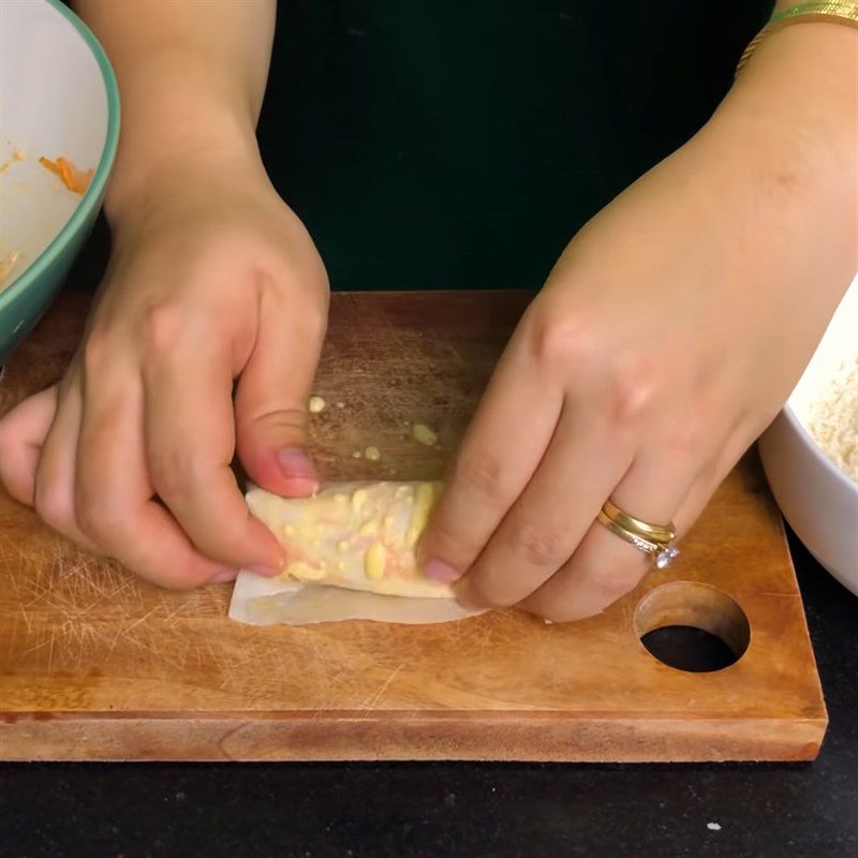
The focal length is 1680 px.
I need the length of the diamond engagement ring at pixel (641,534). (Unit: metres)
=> 0.019 metres.
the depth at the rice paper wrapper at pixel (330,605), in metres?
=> 0.414 metres.
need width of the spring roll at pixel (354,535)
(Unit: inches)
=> 1.0 inches.
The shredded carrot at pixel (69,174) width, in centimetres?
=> 0.5 centimetres.
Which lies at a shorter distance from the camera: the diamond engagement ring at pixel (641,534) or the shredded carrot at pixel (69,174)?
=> The diamond engagement ring.
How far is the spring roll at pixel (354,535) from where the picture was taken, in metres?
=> 0.417 metres.
